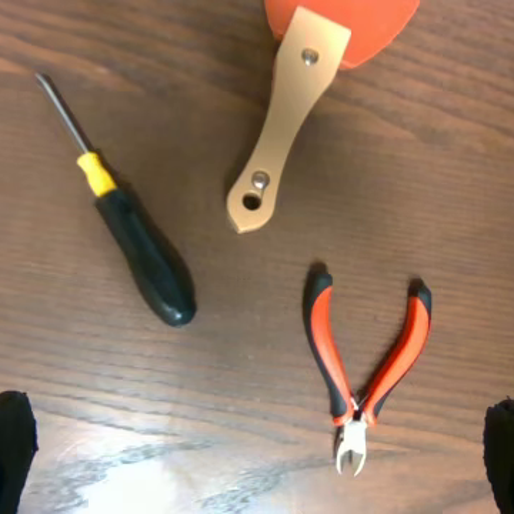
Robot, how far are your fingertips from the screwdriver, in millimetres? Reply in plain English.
The gap is 150 mm.
